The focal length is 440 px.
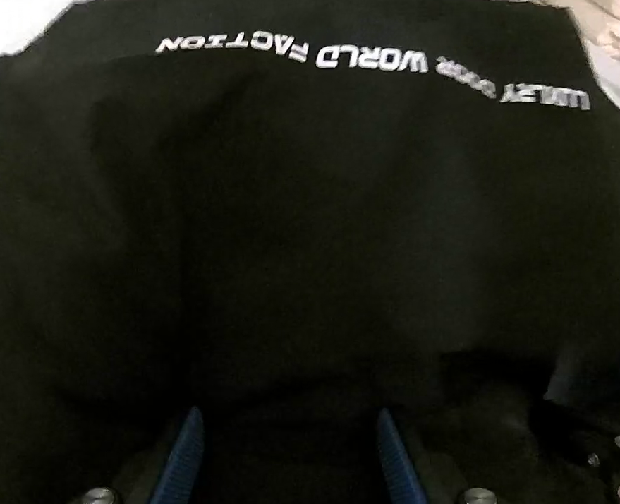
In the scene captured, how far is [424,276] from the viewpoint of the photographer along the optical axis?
125 millimetres

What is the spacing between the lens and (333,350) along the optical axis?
0.121 meters

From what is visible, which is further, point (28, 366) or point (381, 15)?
point (381, 15)

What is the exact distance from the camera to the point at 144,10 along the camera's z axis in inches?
5.82

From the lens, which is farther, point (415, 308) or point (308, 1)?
point (308, 1)

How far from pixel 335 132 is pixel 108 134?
0.070m

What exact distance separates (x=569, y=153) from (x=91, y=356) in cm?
17.1

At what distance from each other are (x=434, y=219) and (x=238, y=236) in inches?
2.29

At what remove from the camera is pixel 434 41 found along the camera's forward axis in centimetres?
14.8

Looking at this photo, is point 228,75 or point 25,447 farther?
point 228,75

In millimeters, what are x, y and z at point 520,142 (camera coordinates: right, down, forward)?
(74, -40, 138)

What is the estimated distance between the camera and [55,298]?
0.104 metres

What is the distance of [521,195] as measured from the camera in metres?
0.131

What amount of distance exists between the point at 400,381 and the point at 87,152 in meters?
0.117

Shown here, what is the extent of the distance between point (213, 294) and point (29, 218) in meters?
0.061

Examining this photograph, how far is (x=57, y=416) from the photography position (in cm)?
9.6

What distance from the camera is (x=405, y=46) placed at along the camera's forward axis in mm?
145

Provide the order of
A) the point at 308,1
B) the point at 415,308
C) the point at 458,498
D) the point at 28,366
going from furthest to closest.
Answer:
1. the point at 308,1
2. the point at 415,308
3. the point at 28,366
4. the point at 458,498

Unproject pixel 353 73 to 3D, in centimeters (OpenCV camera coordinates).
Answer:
(1.5, -6.1, 13.8)

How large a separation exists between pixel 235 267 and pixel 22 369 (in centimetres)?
6.8

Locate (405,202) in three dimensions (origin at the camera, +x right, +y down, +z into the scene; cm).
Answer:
(2.9, -1.5, 12.9)

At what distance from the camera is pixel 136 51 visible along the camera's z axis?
0.136m

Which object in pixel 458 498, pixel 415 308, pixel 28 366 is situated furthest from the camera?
pixel 415 308
